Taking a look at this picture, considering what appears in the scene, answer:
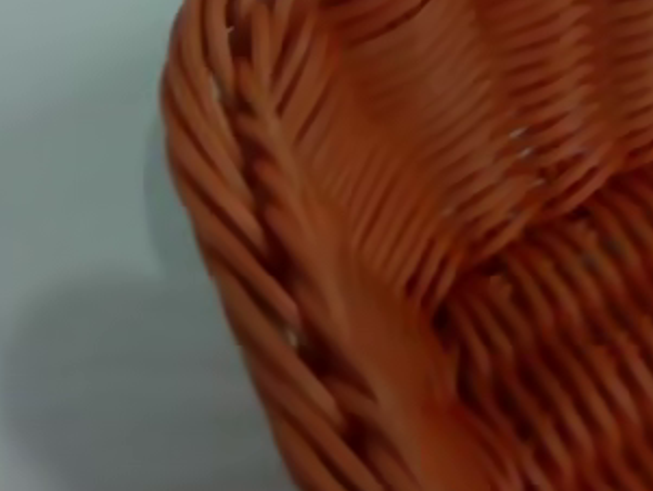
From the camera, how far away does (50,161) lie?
0.276 m

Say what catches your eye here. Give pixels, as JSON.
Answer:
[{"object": "orange basket", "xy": [630, 20]}]

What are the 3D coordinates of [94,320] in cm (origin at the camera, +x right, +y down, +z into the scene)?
(-4.6, 1.5, 26.1)

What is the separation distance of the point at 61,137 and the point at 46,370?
0.052 meters

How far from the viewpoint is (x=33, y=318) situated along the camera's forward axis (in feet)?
0.855

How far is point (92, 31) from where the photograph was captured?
291 mm

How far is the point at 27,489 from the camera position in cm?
24.6

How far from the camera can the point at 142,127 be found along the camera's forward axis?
0.281 m

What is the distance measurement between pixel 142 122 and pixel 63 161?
0.061 ft

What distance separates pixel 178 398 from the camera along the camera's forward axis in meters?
0.255

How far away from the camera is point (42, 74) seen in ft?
0.934

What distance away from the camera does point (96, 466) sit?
0.249 m

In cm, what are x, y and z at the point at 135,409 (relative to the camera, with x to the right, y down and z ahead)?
(-3.7, 3.1, 25.4)
